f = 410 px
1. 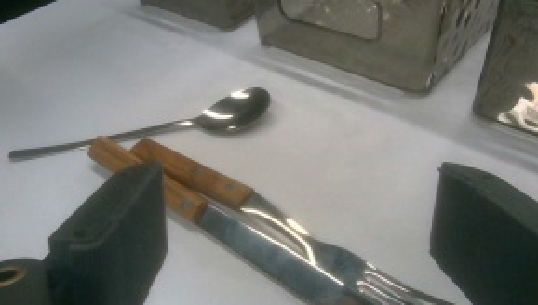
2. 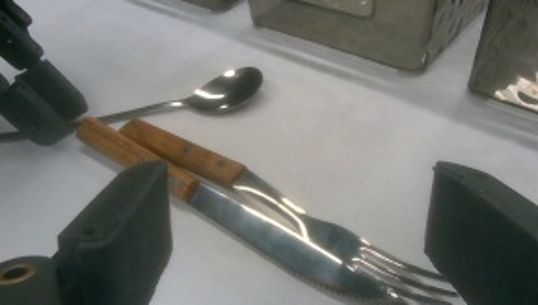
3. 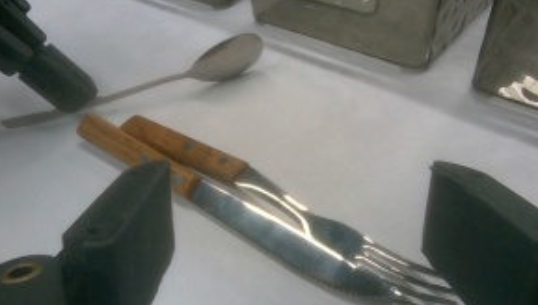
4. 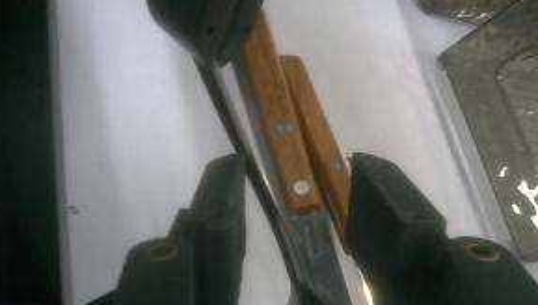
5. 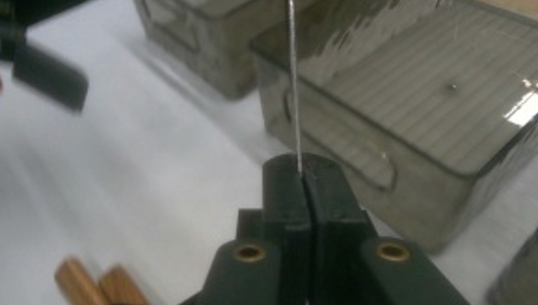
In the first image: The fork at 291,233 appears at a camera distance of 19.4 centimetres.
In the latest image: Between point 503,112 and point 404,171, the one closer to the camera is point 404,171.
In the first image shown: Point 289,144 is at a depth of 25.1 centimetres.
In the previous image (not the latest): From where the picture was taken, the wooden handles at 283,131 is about 17.3 centimetres away.
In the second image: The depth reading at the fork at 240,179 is 19.4 centimetres.
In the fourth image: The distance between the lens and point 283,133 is 17.3 centimetres.
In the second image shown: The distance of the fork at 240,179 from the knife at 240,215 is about 1.7 centimetres.
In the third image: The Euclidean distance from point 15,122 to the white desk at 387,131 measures 24.7 centimetres.
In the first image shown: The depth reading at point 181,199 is 21.3 centimetres.
